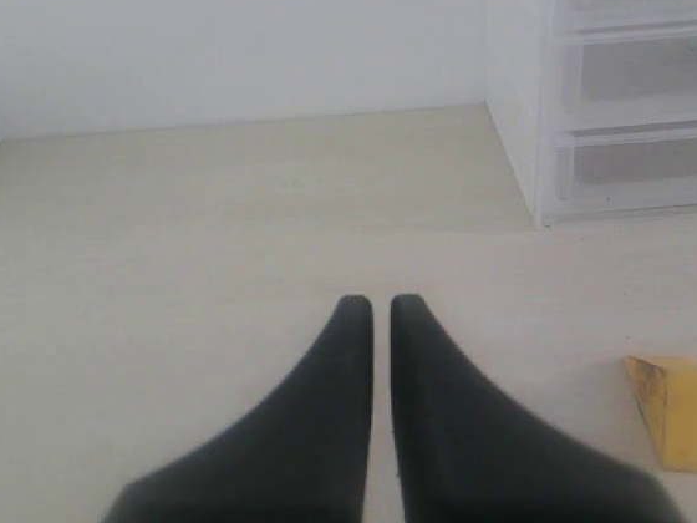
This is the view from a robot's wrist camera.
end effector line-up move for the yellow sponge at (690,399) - 14 cm right; 11 cm down
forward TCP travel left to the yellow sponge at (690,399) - 13 cm
